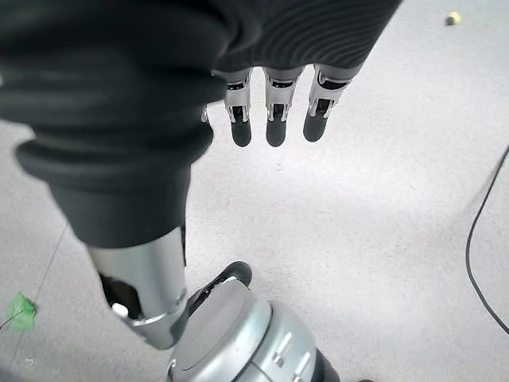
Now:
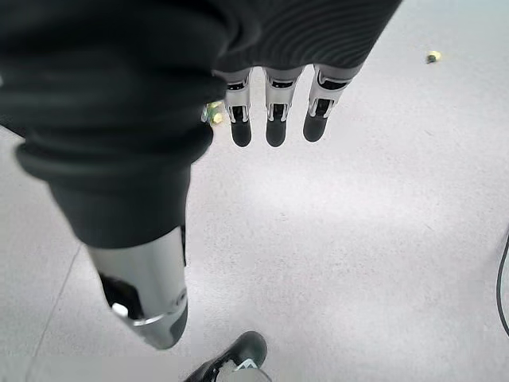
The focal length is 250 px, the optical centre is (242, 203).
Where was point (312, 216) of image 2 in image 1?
[307, 168]
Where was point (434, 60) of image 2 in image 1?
[452, 23]
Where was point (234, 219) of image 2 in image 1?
[234, 164]
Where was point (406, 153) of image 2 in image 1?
[405, 116]
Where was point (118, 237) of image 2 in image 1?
on the gripper
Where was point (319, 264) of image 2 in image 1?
[307, 210]
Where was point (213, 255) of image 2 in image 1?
[212, 195]
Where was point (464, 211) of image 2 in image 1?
[447, 175]
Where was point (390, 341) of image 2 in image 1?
[358, 278]
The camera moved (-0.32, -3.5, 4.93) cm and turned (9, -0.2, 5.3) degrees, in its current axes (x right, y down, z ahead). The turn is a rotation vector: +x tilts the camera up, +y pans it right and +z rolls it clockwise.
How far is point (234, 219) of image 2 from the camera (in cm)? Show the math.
Match in image 1: (234, 164)
Lens distortion: small
With the camera's turn undone = (234, 164) rotated by (-9, 0.2, -5.3) degrees = (233, 204)
Shift in y = 204 - 219 = -15 px
Pixels from centre = 204 - 203 = 1 px
Depth = (focal length · move down - pixels from centre · move ahead) / shift = (250 · (-3.5) - 1 · 4.93) / (-15) = (-875 - 4.93) / (-15) = -879.93 / (-15) = 58.7 cm
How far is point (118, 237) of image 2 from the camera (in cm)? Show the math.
Match in image 1: it moves with the camera, so can't triangulate
Depth ≈ 6.2 cm
